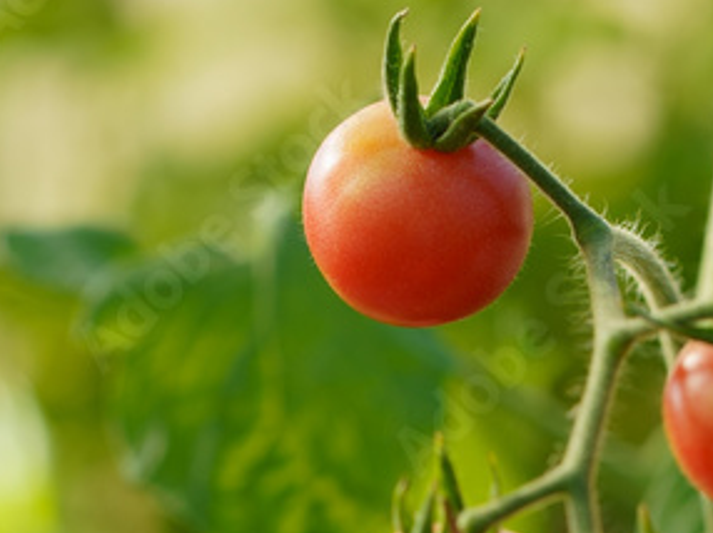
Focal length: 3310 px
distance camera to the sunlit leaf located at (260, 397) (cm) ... 39
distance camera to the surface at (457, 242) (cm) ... 30
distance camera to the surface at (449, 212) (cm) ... 30
